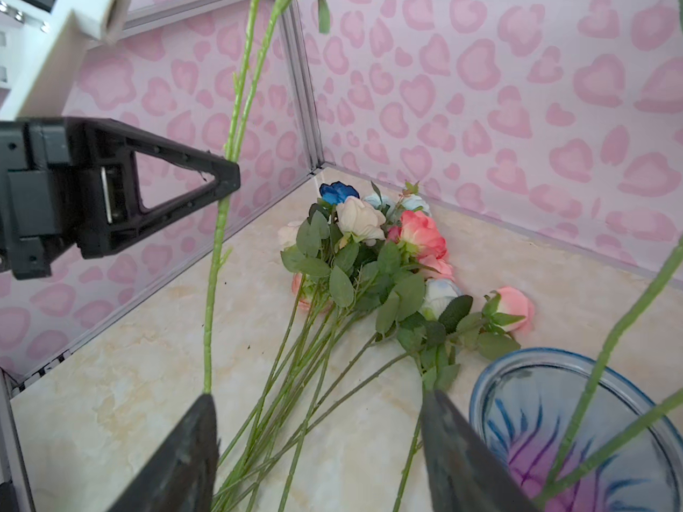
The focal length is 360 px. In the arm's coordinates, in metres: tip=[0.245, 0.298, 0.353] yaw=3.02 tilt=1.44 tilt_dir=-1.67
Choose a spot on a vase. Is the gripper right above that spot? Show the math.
Vase: pixel (646, 490)
Where the gripper would land: below the picture
Offset right in the picture ~ 0.141 m
Offset up in the picture ~ 0.022 m
Picture right, in the arm's axes = (cos(yaw), sin(yaw)) = (cos(3.02), sin(3.02)) = (-0.993, 0.121)
Picture up, in the arm's axes = (-sin(yaw), cos(yaw)) = (-0.121, -0.993)
Move = offset right * picture right + offset up * picture up = 0.141 * (-0.993, 0.121) + 0.022 * (-0.121, -0.993) = (-0.143, -0.005) m
Goal = tip + move = (0.245, 0.298) + (-0.143, -0.005) = (0.102, 0.293) m
Length of the move = sqrt((-0.143)**2 + (-0.005)**2) = 0.143 m
Lined up (within 0.02 m)? 0.143 >= 0.02, so no
